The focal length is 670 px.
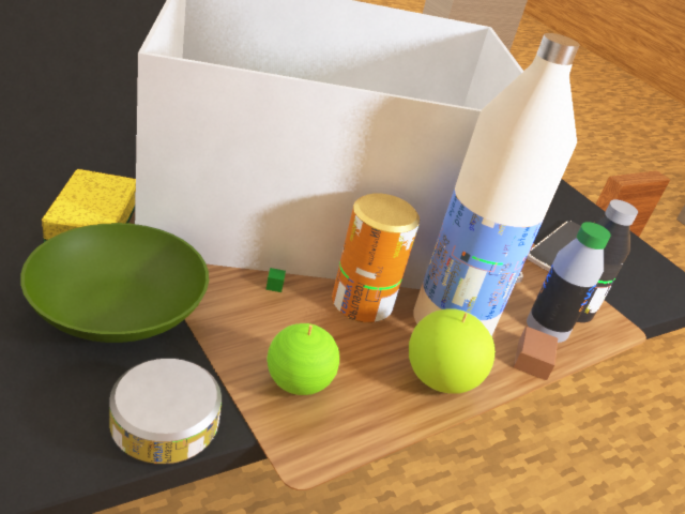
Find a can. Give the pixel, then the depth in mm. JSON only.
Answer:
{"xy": [164, 410], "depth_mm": 513}

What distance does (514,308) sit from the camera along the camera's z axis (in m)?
0.763

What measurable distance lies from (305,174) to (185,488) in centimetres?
87.5

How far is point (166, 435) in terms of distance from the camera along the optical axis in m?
0.497

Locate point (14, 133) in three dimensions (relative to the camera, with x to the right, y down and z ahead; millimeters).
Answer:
(-419, -158, 861)

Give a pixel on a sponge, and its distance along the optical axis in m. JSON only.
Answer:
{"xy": [90, 202], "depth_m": 0.714}

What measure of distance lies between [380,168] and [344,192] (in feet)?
0.146

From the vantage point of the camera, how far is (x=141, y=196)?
2.188ft

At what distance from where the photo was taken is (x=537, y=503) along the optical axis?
1.433 m

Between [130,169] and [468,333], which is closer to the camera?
[468,333]

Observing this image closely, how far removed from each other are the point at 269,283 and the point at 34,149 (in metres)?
0.375

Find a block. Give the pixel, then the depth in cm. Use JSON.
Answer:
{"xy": [536, 353], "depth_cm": 66.8}

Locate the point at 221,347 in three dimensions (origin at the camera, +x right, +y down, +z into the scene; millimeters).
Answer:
(-113, 84, 625)

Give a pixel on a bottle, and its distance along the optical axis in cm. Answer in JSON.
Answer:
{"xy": [503, 189], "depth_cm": 58.1}

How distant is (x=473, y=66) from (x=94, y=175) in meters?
0.513

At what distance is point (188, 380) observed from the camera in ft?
1.778

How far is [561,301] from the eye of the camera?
698 millimetres

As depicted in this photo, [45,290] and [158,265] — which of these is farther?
[158,265]

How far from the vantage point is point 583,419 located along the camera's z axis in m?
1.668

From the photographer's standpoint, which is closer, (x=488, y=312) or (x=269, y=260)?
(x=488, y=312)

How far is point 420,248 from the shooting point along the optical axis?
0.725 metres
